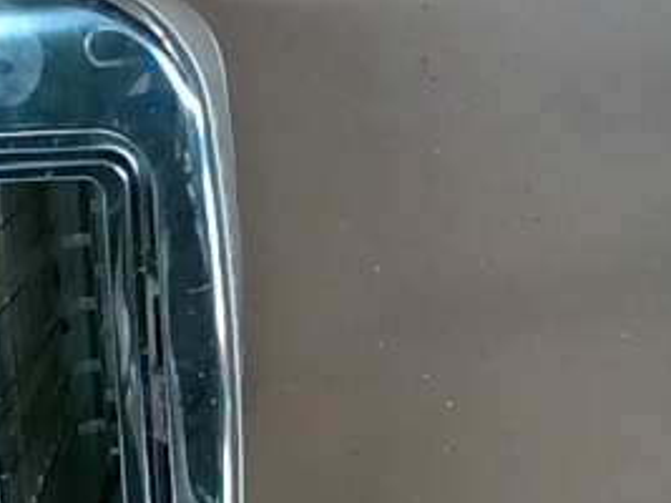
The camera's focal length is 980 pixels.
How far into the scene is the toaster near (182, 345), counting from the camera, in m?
Around 0.268 m

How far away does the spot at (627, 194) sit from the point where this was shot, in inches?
Around 18.3 in

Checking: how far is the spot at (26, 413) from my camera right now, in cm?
Around 30.9 cm

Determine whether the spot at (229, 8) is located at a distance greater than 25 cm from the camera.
Yep

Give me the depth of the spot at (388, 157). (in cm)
Around 44.8 cm

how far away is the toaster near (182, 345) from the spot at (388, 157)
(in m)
Around 0.203 m

